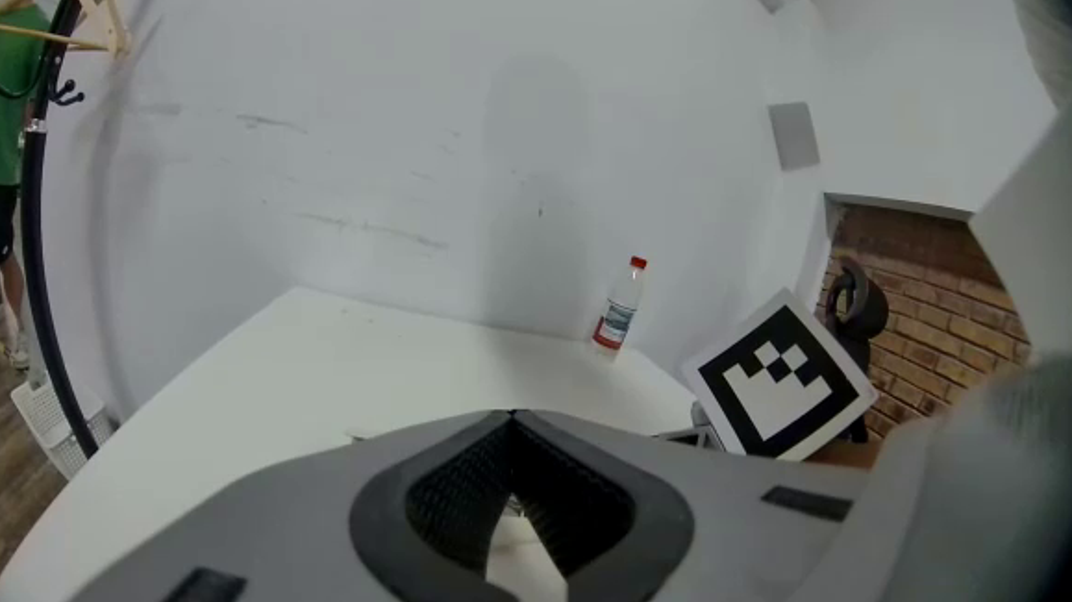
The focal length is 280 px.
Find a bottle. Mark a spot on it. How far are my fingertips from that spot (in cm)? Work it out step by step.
Where the fingertips would meet: pixel (529, 394), depth: about 11.0 cm
Bottle: pixel (623, 304), depth: about 54.3 cm
Ahead = object depth - fingertip depth = 54.3 - 11.0 = 43.3 cm
Right of the fingertips: about 22.0 cm
Down from the fingertips: about 2.6 cm
Straight-line distance = sqrt(ahead^2 + right^2 + down^2) = sqrt(43.3^2 + 22.0^2 + 2.6^2) = 48.6 cm
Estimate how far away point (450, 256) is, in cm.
54.6
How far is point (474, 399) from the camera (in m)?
0.351
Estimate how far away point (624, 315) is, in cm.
54.1
